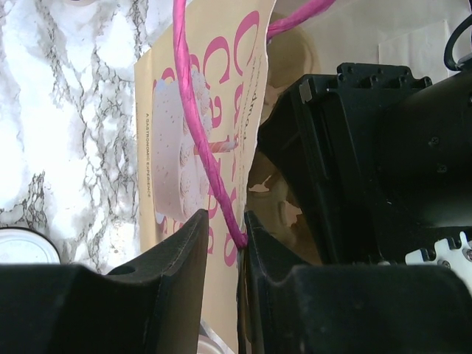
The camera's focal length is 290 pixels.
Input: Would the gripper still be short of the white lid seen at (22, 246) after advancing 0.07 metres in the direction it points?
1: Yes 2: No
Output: 2
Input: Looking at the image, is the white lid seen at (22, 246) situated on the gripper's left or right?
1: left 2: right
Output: 1
